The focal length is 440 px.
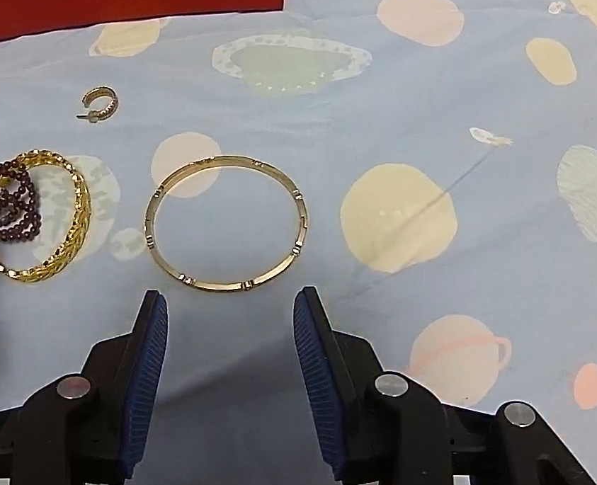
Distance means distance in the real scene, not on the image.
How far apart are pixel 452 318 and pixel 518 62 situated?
138 mm

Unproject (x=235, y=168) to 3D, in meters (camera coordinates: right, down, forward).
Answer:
(-0.025, -0.029, 0.171)

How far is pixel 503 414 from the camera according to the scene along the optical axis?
76 mm

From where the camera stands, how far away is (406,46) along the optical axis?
0.194 metres

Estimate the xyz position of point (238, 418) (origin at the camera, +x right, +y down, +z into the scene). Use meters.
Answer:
(-0.019, 0.060, 0.140)

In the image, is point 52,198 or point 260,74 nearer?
point 52,198

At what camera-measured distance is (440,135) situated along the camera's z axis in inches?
7.00

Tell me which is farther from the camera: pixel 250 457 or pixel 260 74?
pixel 260 74

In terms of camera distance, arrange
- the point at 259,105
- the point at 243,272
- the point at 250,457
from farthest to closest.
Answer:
the point at 259,105 → the point at 243,272 → the point at 250,457

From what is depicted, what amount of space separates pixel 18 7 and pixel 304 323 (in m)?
0.216

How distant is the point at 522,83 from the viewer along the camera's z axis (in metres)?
0.190

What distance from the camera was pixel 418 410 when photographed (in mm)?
77

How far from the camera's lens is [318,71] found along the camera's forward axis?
188 millimetres

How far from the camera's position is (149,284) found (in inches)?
6.10

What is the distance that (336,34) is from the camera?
7.71 inches

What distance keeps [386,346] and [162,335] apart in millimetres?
77

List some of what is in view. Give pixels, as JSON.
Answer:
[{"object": "thin gold bangle", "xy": [225, 223]}]

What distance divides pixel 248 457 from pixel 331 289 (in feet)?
0.214
